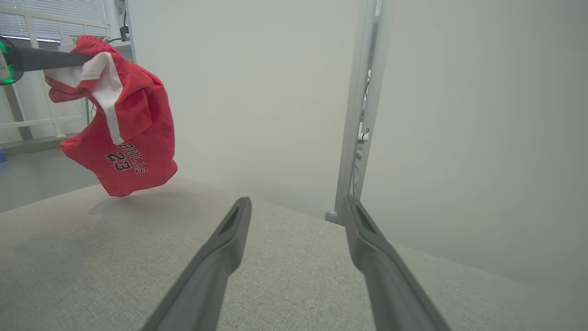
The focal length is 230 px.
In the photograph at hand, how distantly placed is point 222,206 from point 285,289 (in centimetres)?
22.9

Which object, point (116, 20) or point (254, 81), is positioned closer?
point (254, 81)

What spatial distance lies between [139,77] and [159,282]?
9.85 inches

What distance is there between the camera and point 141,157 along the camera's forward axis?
36.8cm

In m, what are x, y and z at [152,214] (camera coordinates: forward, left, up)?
(0.380, 0.239, -0.051)

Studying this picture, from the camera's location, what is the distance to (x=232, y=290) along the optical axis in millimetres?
241

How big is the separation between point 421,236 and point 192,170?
892 millimetres

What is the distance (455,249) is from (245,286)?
1.784 feet

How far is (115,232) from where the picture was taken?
0.33 meters

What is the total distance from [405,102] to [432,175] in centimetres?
18.0

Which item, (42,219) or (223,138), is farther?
(223,138)

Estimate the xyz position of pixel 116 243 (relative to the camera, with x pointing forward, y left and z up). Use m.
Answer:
(0.304, 0.241, -0.081)

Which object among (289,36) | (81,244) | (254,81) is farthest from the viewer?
(254,81)

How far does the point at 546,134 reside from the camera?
0.40 meters

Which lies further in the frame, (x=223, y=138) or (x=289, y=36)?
(x=223, y=138)

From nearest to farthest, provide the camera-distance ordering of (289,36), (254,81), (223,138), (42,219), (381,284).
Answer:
(381,284)
(42,219)
(289,36)
(254,81)
(223,138)

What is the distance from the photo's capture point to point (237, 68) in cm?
70.2

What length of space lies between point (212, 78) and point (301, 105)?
0.36 m

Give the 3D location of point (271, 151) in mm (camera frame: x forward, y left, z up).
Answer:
(735, 73, 106)

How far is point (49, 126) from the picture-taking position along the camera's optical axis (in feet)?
6.49

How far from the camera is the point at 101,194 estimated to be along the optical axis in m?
0.45

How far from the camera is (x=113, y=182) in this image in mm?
382

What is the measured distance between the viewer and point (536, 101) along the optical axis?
395mm
